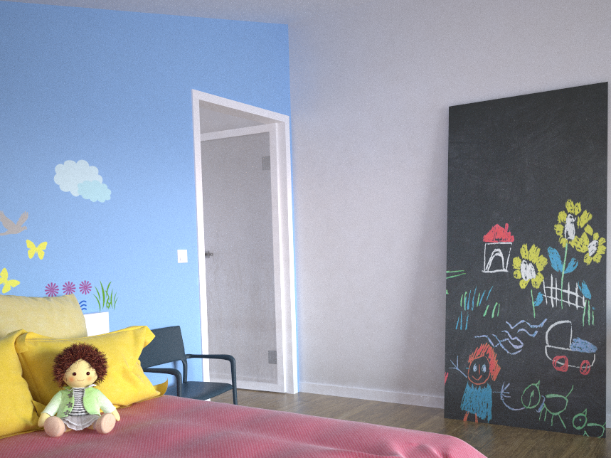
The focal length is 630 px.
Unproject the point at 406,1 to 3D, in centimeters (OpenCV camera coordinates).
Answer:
(69, -154, 439)

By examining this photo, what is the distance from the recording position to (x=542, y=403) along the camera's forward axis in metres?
3.61

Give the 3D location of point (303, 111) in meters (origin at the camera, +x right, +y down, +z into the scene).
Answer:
(-0.01, -0.89, 4.86)

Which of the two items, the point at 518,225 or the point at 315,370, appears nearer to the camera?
the point at 518,225

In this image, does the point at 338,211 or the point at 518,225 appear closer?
the point at 518,225

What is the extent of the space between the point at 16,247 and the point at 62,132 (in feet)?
2.10

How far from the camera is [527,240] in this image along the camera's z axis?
12.4 feet

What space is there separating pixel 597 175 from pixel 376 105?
1.58 metres

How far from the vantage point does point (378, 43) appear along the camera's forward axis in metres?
4.51

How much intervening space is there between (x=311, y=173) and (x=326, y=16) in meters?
1.14

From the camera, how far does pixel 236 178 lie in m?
5.05

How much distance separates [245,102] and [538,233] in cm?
215

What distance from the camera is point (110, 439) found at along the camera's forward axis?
2.15 meters

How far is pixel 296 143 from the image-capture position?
4.89m

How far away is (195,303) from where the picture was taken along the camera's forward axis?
3.96 metres

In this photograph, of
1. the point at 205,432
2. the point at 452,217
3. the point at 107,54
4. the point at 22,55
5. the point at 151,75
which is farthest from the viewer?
the point at 452,217

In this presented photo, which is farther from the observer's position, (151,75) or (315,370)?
(315,370)

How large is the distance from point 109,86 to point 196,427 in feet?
6.78

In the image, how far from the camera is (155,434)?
2.15 m

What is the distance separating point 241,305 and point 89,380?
106 inches

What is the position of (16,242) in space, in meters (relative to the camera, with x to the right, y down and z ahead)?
(-1.36, 0.07, 3.01)

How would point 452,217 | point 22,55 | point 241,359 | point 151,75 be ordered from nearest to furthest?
point 22,55 < point 151,75 < point 452,217 < point 241,359

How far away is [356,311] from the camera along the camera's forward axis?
4570 mm
